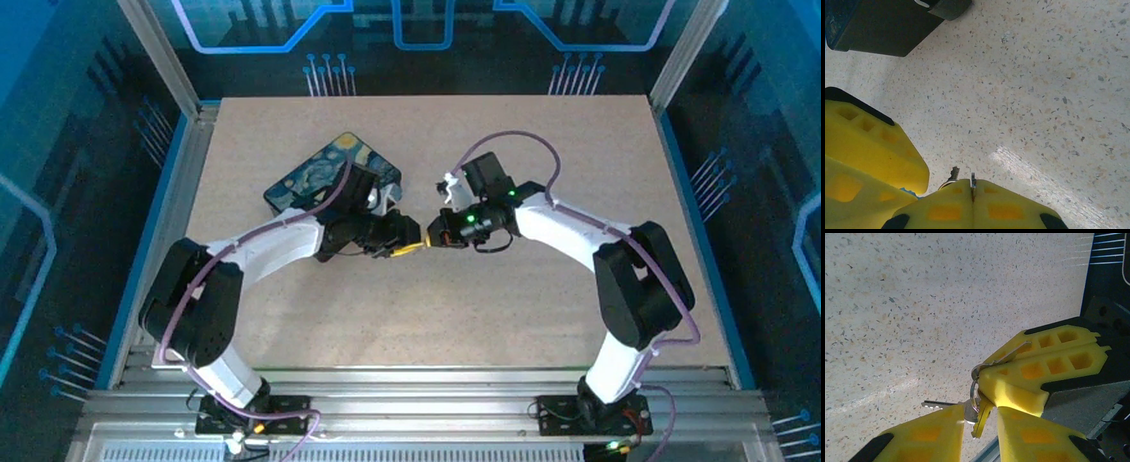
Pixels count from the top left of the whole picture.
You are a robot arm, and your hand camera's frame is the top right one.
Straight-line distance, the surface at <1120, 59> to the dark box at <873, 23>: 20.2cm.
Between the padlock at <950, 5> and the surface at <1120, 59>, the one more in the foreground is the surface at <1120, 59>.
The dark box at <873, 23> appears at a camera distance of 19.1cm.
